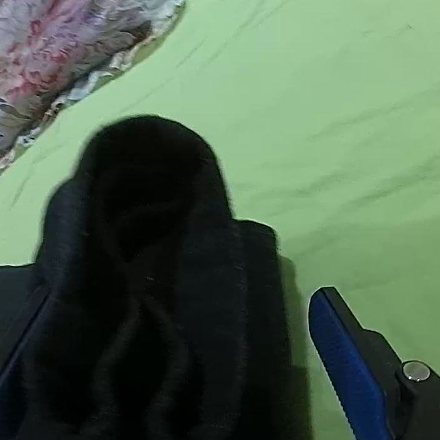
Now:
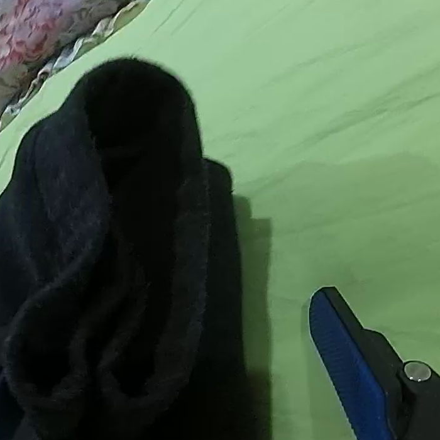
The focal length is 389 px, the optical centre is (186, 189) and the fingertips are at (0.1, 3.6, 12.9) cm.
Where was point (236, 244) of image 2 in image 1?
[281, 303]
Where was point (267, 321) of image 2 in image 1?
[305, 371]
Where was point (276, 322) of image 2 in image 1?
[317, 375]
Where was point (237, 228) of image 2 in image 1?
[282, 288]
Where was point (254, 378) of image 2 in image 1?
[295, 426]
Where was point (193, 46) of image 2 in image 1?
[218, 88]
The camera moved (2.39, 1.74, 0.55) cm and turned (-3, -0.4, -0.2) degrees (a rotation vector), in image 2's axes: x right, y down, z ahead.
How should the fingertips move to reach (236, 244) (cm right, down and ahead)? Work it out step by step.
Match in image 1: (281, 303)
Lens distortion: too large to triangulate
Depth by eye ≈ 14.1 cm
Right of the camera = (x − centre x) × depth / focal length = (236 − 186) × 14.1 / 389 = 1.8 cm
Down from the camera = (y − centre y) × depth / focal length = (244 − 189) × 14.1 / 389 = 2.0 cm
From the fingertips = (right, down, depth) − fingertips = (1.8, 2.0, 14.1) − (0.1, 3.6, 12.9) = (1.7, -1.6, 1.2) cm
Between the fingers? no
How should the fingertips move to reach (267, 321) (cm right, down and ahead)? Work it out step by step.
Match in image 1: (305, 371)
Lens distortion: too large to triangulate
Depth by eye ≈ 12.4 cm
Right of the camera ≈ 2.7 cm
Down from the camera ≈ 4.5 cm
From the fingertips = (right, down, depth) − fingertips = (2.7, 4.5, 12.4) − (0.1, 3.6, 12.9) = (2.6, 0.9, -0.5) cm
Between the fingers? maybe
